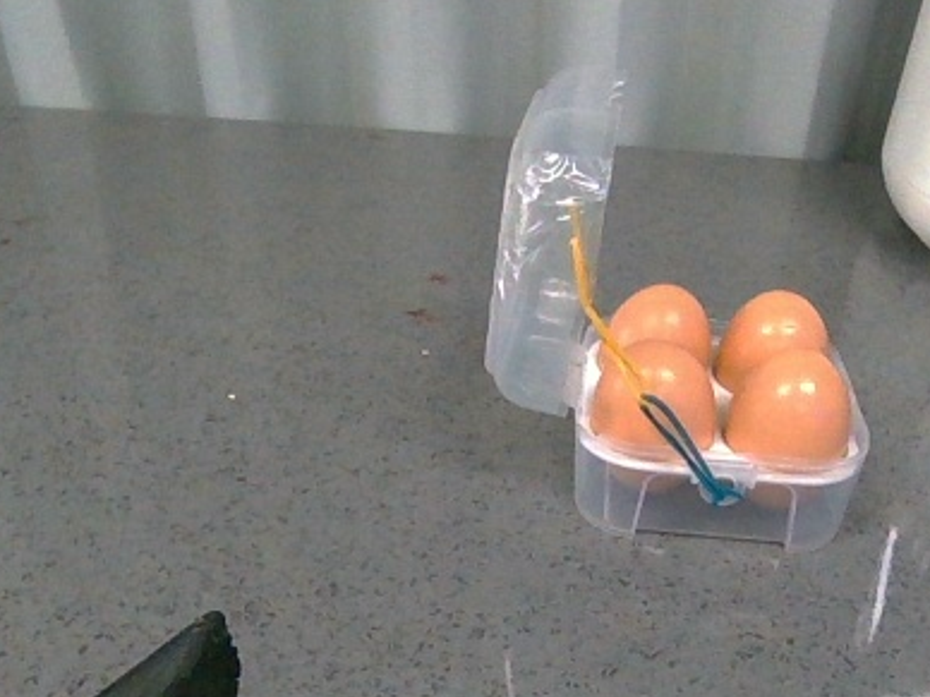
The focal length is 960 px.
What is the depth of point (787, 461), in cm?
31.6
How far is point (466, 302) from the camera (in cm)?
49.4
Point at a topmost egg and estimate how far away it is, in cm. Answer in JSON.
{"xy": [662, 312], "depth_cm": 35.2}
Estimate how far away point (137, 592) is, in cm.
30.0
